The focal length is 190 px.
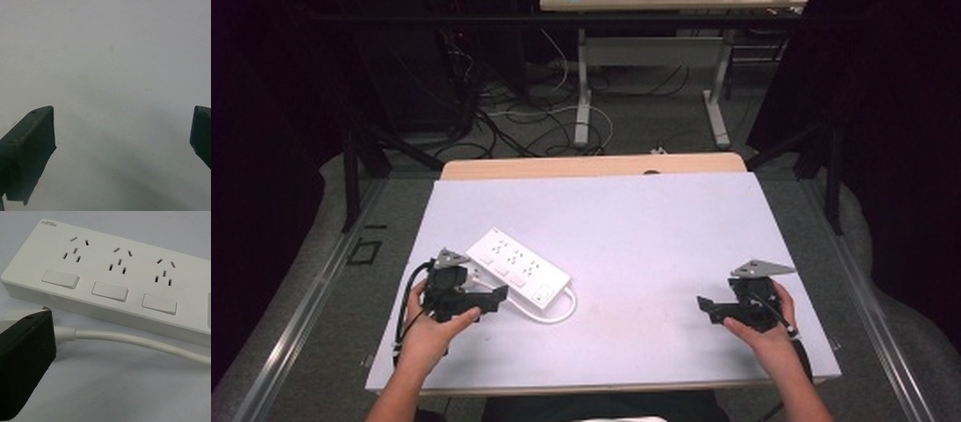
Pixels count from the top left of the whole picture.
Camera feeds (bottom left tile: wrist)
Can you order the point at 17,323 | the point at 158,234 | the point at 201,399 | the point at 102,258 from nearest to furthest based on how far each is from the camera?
1. the point at 17,323
2. the point at 201,399
3. the point at 102,258
4. the point at 158,234

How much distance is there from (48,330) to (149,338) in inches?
4.16

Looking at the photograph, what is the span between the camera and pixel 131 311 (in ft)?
0.512

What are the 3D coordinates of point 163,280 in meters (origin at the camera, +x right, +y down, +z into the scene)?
(0.053, -0.033, 0.171)

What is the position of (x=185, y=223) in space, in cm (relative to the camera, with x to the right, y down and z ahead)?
(11.0, -12.7, 24.7)

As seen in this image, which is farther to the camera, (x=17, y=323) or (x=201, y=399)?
(x=201, y=399)

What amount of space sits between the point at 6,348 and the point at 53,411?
0.098 m

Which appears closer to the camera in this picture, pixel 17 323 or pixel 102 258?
pixel 17 323

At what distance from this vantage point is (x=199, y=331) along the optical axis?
149 mm

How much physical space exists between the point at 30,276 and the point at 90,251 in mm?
60

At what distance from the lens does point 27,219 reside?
0.241m

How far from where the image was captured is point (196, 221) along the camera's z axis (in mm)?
251

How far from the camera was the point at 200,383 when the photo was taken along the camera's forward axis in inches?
5.97

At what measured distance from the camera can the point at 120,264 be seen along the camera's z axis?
18.6 centimetres

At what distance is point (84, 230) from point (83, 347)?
11.9 cm

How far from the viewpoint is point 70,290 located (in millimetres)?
165

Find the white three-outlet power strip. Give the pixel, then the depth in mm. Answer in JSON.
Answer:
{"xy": [120, 280], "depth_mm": 171}

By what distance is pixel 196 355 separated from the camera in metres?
0.145
